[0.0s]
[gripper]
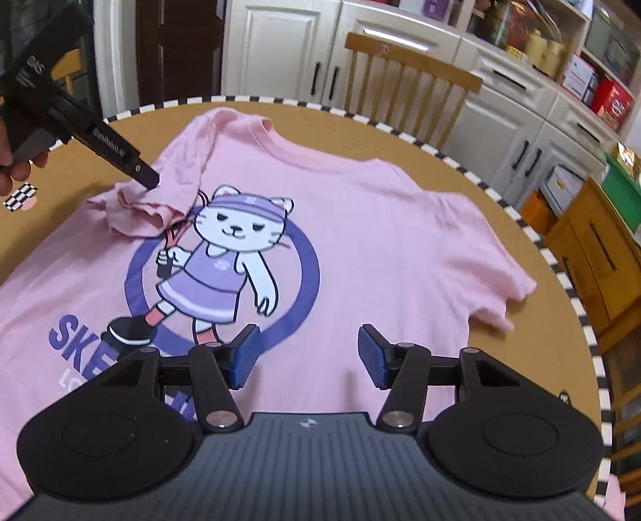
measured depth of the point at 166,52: 141 centimetres
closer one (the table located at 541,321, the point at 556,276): The table located at 541,321
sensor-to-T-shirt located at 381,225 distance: 28 centimetres
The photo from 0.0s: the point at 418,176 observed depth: 38 centimetres
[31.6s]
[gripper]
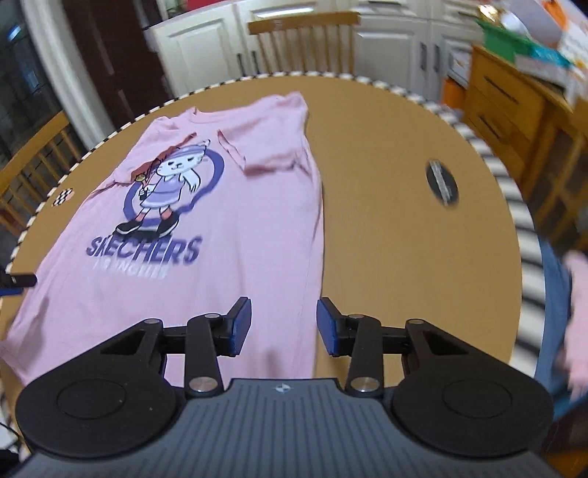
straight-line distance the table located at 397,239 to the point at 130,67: 217 centimetres
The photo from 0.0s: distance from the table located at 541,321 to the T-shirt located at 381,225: 20 centimetres
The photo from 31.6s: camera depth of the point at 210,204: 29 centimetres
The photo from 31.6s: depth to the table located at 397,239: 23 centimetres
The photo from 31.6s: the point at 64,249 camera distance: 30 centimetres
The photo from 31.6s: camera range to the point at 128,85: 159 centimetres
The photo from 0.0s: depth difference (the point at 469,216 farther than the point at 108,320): 11 centimetres
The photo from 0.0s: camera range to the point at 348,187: 31 centimetres
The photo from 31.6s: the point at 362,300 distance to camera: 20 centimetres
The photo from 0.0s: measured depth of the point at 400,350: 10 centimetres
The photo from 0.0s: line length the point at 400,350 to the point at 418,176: 34 centimetres
